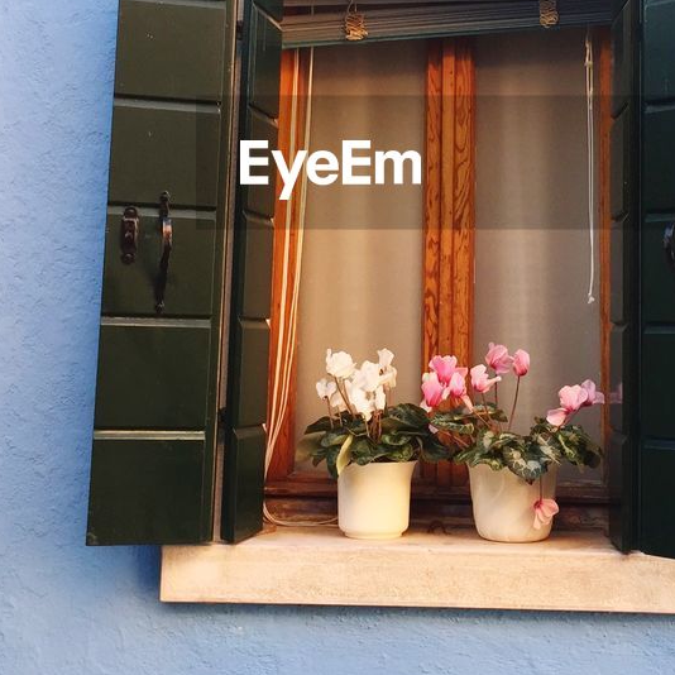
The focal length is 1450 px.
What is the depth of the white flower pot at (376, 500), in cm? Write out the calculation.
Endpoints: (376, 462), (376, 540)
Physical span ≈ 19.7 cm
Apparent span = 540 − 462 = 78 px
Distance from the camera = focal length × physical span / apparent span = 1450 × 19.7 / 78 = 366.2 cm
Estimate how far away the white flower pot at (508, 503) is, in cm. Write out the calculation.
Endpoints: (471, 506), (558, 506)
Physical span ≈ 21.9 cm
Apparent span = 558 − 471 = 87 px
Distance from the camera = focal length × physical span / apparent span = 1450 × 21.9 / 87 = 365.0 cm
